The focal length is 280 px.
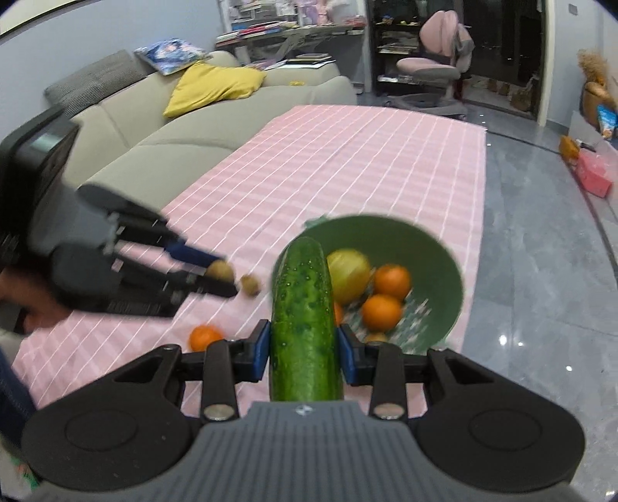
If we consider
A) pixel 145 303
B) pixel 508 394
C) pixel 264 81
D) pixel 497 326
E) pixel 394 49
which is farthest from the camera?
pixel 394 49

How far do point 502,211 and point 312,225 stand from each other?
1.133m

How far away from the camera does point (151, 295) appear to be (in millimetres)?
148

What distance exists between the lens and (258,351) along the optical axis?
105 mm

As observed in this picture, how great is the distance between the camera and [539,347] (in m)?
0.624

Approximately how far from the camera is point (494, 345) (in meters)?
0.673

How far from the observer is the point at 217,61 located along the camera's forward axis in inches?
54.24

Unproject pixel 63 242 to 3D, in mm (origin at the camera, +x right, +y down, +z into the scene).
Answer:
(-142, -11, 128)

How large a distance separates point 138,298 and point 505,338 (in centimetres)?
88.8

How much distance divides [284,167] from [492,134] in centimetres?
187.0

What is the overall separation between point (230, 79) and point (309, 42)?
93.3 cm

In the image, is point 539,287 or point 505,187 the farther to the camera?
point 505,187

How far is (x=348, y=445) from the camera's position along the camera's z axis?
4.5 cm

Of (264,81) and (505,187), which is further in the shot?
(264,81)

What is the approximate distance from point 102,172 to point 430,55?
242.6 centimetres

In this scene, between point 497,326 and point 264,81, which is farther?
point 264,81

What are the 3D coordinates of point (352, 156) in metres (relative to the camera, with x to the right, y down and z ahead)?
(0.109, -0.238, 0.629)

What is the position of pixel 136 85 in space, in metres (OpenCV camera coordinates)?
(-0.837, -0.873, 1.069)

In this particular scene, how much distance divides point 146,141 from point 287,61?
38.46 inches

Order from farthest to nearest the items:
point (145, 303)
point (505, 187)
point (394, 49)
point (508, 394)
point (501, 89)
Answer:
point (501, 89) → point (394, 49) → point (505, 187) → point (145, 303) → point (508, 394)

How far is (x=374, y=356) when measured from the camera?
0.331 ft

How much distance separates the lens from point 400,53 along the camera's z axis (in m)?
1.967

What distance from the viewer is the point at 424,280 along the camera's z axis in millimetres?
335
